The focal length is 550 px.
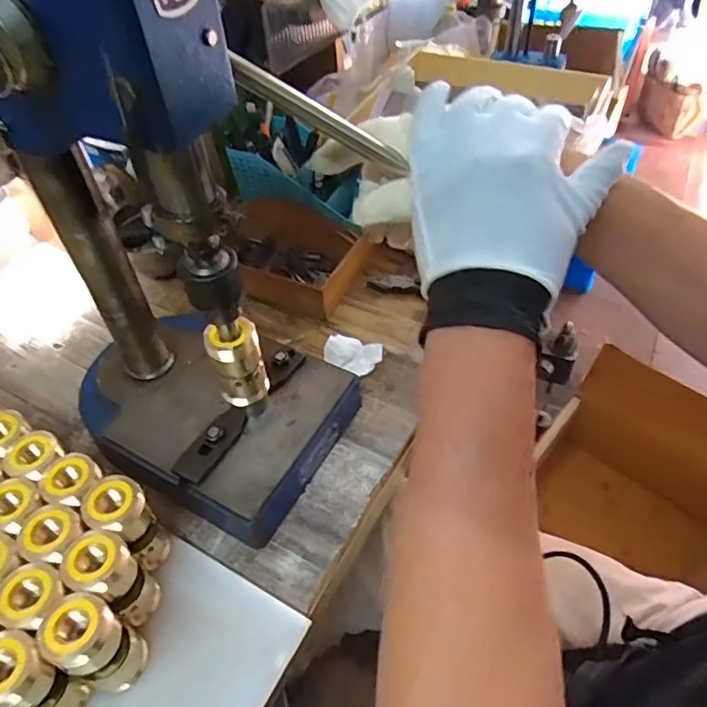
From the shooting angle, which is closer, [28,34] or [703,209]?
[28,34]

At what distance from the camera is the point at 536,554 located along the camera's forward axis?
25.4cm

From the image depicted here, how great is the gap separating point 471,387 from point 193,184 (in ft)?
0.672

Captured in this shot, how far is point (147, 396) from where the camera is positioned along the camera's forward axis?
1.694 feet

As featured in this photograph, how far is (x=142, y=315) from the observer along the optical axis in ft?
1.616

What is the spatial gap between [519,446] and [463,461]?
0.030 meters

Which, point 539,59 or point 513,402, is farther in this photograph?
point 539,59

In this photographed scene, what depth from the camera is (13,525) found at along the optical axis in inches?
15.88

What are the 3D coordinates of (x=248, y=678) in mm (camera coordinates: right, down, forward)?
(-76, 238, 402)

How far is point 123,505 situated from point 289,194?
0.412 m

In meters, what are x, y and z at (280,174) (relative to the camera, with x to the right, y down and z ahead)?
(-0.086, -0.211, 0.647)

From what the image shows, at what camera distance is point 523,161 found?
29.4 cm

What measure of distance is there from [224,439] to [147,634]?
16.0 cm

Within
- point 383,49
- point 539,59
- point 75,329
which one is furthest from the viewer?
point 383,49

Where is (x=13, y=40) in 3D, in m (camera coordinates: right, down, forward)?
(-0.159, -0.146, 0.257)

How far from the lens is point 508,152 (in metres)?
0.303

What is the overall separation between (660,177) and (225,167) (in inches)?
87.36

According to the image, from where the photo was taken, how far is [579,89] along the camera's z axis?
0.827m

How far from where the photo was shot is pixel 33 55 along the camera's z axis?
0.264 m

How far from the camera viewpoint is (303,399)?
1.675 feet

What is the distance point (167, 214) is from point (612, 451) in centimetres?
86.6

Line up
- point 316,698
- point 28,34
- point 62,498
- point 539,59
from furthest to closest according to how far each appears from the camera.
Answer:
point 539,59
point 316,698
point 62,498
point 28,34
